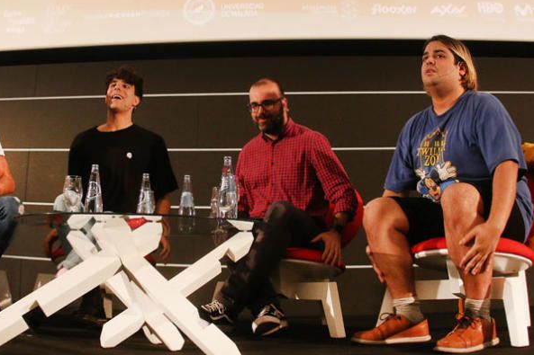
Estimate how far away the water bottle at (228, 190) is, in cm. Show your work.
Edge pixels: (228, 155), (228, 218)
Actual span ≈ 22.1 cm
Span in pixels = 218 - 155 = 63 px
Focal length ≈ 570 px
Depth = focal length * actual span / span in pixels = 570 * 22.1 / 63 = 200.0 cm
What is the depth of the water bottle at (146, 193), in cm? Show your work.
Edge pixels: (148, 173), (145, 214)
Actual span ≈ 14.8 cm
Span in pixels = sqrt((148 - 145)^2 + (214 - 173)^2) = 41 px
Depth = focal length * actual span / span in pixels = 570 * 14.8 / 41 = 205.8 cm
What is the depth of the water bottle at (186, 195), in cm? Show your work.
Edge pixels: (185, 174), (187, 216)
Actual span ≈ 14.9 cm
Span in pixels = sqrt((187 - 185)^2 + (216 - 174)^2) = 42 px
Depth = focal length * actual span / span in pixels = 570 * 14.9 / 42 = 202.2 cm
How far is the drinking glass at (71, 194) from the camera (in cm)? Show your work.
Edge pixels: (73, 175), (73, 212)
Actual span ≈ 12.8 cm
Span in pixels = 212 - 175 = 37 px
Depth = focal length * actual span / span in pixels = 570 * 12.8 / 37 = 197.2 cm
